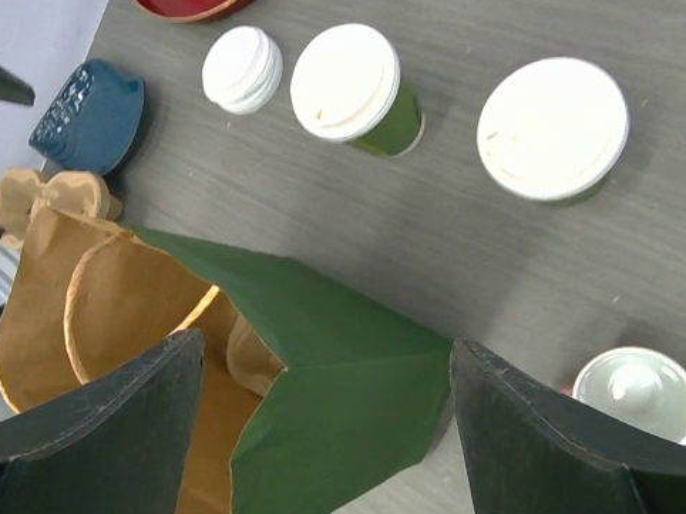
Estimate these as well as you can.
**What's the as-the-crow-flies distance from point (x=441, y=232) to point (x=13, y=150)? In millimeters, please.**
Estimated: 671 millimeters.

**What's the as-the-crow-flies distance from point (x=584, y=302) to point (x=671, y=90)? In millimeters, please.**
Estimated: 173 millimeters.

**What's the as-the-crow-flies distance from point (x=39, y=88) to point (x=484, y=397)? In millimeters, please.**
Estimated: 878 millimeters.

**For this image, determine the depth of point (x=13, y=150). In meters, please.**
About 0.816 meters from the camera.

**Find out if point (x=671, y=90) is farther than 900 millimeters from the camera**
no

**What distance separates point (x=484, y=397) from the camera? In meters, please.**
Point (x=484, y=397) sits about 0.114 meters away.

